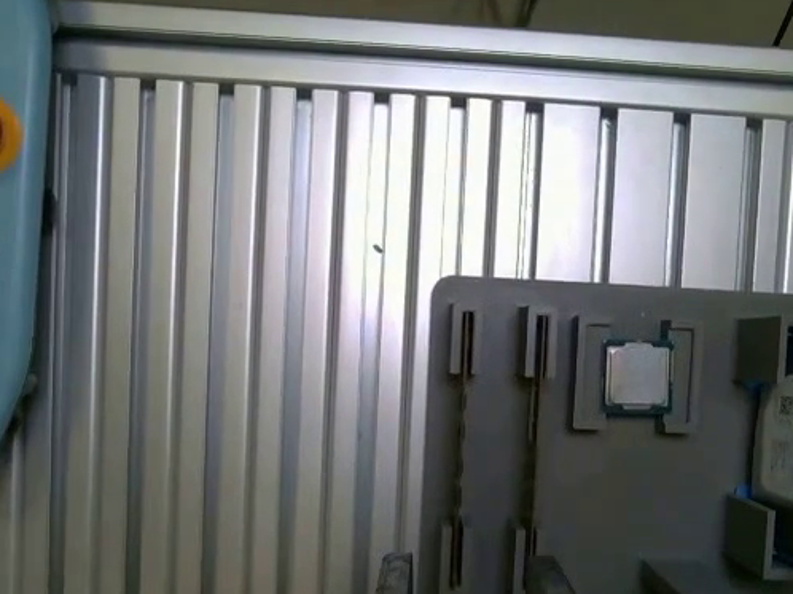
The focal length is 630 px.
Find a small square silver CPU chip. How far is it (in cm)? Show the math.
Pixel: (637, 367)
Edges: (637, 341), (637, 413)
Size in pixels = 413 - 341 = 72 px
Actual size: about 3.6 cm
Distance = focal length * actual size / size in pixels = 630 * 3.6 / 72 = 31.5 cm
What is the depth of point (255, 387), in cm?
32.7
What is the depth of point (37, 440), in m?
0.325
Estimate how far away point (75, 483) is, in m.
0.327
